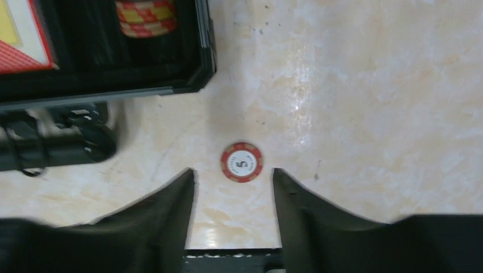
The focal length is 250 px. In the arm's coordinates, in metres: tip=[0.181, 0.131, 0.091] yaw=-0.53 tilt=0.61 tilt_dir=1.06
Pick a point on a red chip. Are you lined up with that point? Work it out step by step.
Red chip: at (242, 158)
Spot straight below the gripper: (238, 138)
Error right in the picture ≈ 0.005 m
Error up in the picture ≈ -0.020 m
Picture right, in the arm's axes = (cos(yaw), sin(yaw)) = (cos(-0.53), sin(-0.53)) = (0.863, -0.506)
Picture up, in the arm's axes = (-sin(yaw), cos(yaw)) = (0.506, 0.863)
Move = error right × picture right + error up × picture up = 0.005 × (0.863, -0.506) + (-0.020) × (0.506, 0.863) = (-0.006, -0.020) m
Target = tip + move = (0.181, 0.131) + (-0.006, -0.020) = (0.175, 0.111) m
Length of the move = √((-0.006)² + (-0.020)²) = 0.021 m
Lined up (within 0.02 m)? 0.021 ≥ 0.02, so no
